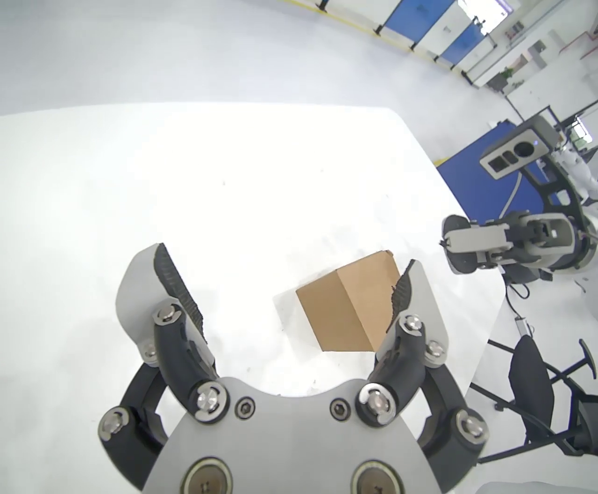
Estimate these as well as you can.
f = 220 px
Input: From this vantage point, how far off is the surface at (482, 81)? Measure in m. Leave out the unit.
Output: 4.408
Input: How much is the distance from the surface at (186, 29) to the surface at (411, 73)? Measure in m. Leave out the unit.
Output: 3.558
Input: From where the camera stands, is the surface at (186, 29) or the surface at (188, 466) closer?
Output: surface at (188, 466)
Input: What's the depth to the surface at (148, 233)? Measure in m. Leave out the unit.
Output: 0.218
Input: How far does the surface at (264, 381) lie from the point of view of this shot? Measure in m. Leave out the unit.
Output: 0.221
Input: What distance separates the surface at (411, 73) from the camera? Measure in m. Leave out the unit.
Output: 3.349
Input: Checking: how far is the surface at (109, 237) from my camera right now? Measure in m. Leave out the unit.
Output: 0.200
